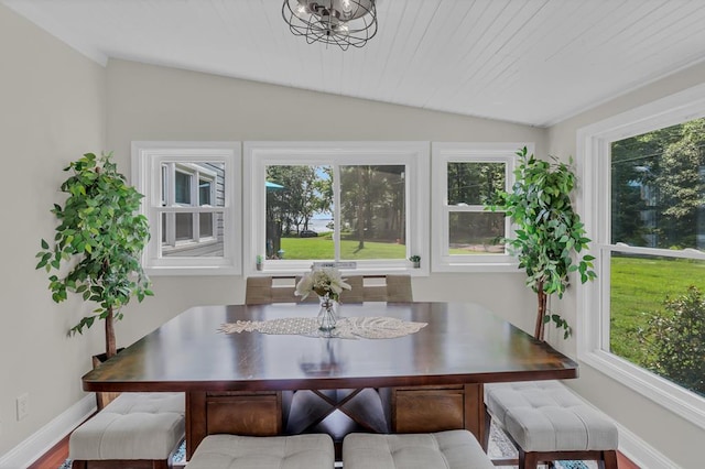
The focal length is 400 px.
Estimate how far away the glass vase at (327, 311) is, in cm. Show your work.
Endpoints: (327, 294), (327, 332)
True size ≈ 19.4 cm
Size in the image = 332 - 294 = 38 px
Distance from the camera = focal length * true size / size in the image = 400 * 19.4 / 38 = 204.2 cm
